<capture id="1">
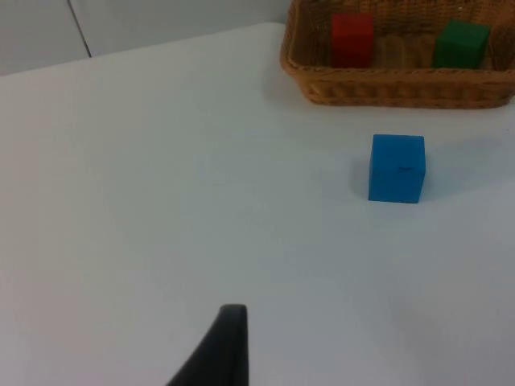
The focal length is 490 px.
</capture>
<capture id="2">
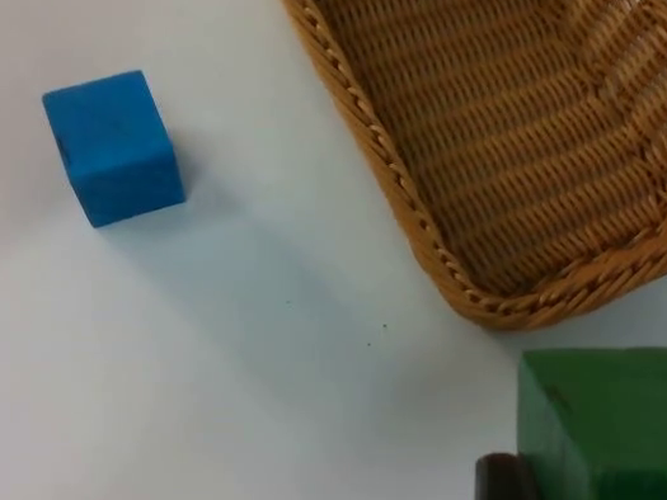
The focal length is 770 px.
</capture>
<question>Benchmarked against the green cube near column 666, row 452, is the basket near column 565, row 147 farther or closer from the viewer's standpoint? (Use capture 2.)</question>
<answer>farther</answer>
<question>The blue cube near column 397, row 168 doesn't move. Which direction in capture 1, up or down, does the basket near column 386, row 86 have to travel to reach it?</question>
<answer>down</answer>
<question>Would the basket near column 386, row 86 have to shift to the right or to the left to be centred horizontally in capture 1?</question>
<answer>left</answer>
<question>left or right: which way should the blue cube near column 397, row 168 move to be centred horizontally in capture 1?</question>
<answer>left</answer>
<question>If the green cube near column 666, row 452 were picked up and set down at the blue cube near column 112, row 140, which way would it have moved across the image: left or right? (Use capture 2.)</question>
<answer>left</answer>
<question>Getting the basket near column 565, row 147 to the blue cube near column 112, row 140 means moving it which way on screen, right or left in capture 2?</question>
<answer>left</answer>
